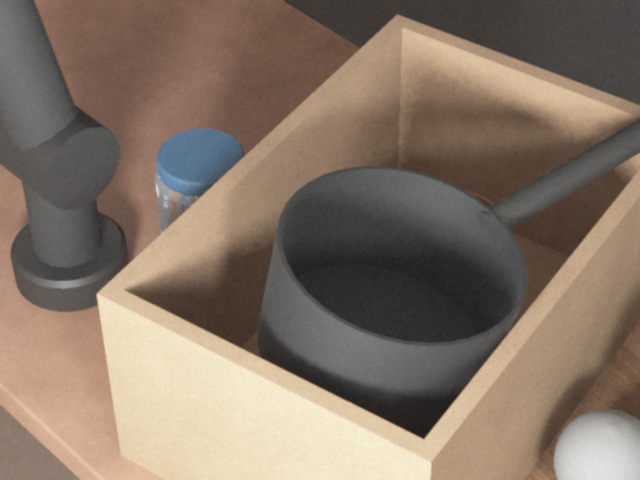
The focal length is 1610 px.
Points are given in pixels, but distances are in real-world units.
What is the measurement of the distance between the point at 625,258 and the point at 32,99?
0.445 metres

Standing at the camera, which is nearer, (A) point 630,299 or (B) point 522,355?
(B) point 522,355

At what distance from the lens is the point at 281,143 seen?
3.898 ft

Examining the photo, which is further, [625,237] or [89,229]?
[89,229]

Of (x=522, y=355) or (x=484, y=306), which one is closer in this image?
(x=522, y=355)

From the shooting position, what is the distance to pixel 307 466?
1050 mm

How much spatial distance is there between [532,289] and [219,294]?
0.889 ft

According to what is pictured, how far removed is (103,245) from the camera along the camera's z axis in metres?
1.304

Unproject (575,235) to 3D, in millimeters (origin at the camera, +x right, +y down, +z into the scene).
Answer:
(209, -4, 1315)

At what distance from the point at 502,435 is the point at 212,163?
315 mm

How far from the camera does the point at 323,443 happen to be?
3.354ft

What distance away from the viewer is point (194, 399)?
108.2 centimetres

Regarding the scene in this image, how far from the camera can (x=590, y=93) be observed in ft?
4.016

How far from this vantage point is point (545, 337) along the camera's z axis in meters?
1.073

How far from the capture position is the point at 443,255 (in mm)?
1155

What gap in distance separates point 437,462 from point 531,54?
765mm

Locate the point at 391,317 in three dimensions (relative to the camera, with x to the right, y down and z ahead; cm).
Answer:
(5.1, 5.5, 114.5)
